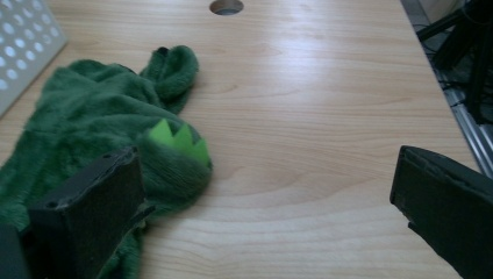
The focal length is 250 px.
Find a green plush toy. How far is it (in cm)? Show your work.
Position in the image: (108, 107)
Edge pixels: (16, 146), (192, 128)
Apparent size = sqrt((192 - 16)^2 + (146 - 128)^2) = 177 px
Real size ≈ 12.6 cm
Distance = focal length * real size / apparent size = 250 * 12.6 / 177 = 17.8 cm
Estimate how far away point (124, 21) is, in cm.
34.4
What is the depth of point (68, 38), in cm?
32.2
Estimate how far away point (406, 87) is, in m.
0.27
